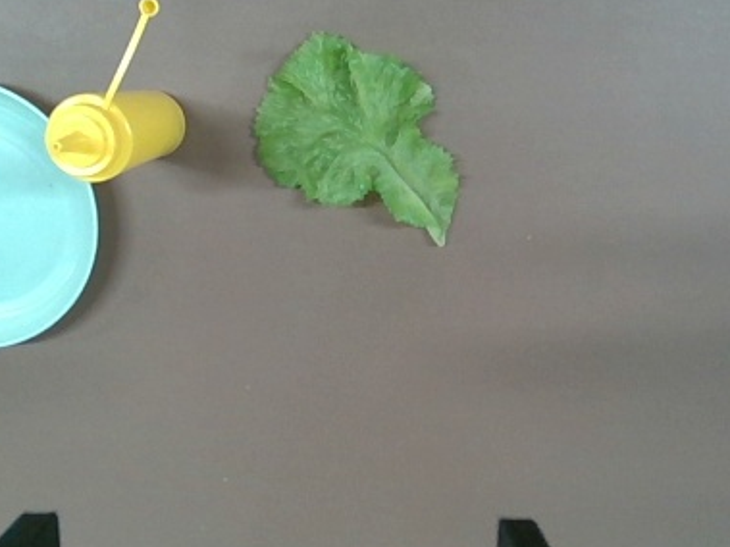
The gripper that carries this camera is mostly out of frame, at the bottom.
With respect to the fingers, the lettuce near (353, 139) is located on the right.
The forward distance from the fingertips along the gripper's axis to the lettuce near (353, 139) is 15.0 inches.
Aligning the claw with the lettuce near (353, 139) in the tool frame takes 1.1 inches right and 4.1 inches up.
